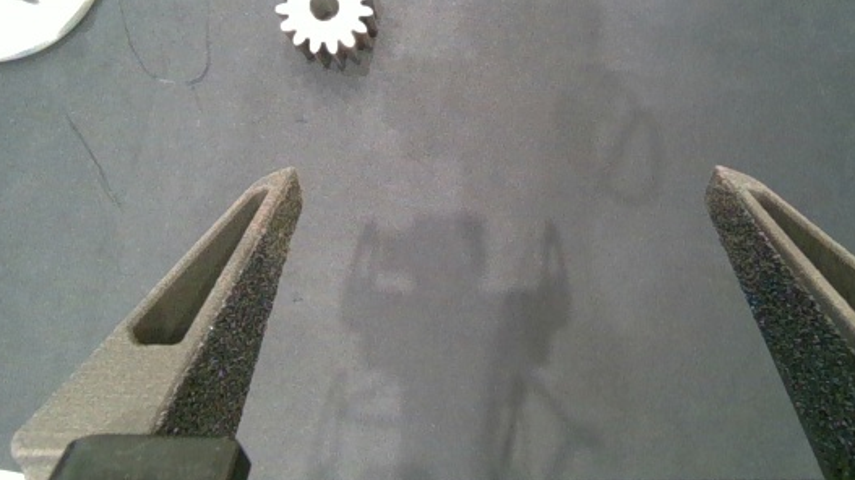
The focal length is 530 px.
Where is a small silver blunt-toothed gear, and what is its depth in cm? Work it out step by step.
Pixel: (326, 12)
Edges: (284, 17), (370, 4)
Apparent size = √((370 − 284)² + (17 − 4)²) = 87 px
Real size ≈ 4.5 cm
Depth = focal length × real size / apparent size = 530 × 4.5 / 87 = 27.4 cm
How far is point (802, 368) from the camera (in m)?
0.091
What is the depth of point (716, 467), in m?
0.316
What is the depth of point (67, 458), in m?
0.061
